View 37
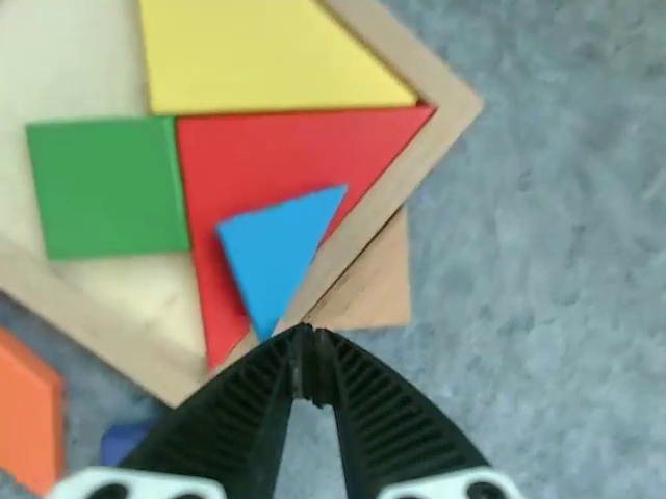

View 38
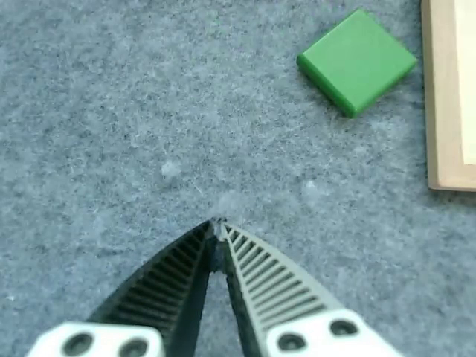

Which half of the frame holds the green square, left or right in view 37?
left
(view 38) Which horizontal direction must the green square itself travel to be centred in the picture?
left
